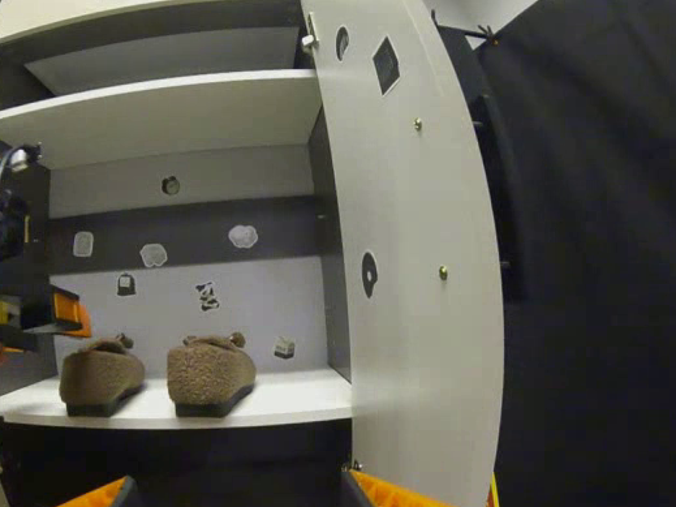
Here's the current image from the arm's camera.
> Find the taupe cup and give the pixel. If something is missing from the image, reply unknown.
unknown
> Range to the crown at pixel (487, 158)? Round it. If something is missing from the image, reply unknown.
unknown
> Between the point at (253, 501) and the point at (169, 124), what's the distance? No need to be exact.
It comes to 663 mm.
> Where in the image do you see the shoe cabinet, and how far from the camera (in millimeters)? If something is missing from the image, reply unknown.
(167, 116), 536 mm
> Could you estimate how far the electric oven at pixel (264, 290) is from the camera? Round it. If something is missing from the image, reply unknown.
unknown
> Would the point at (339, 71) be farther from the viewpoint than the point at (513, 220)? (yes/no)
no
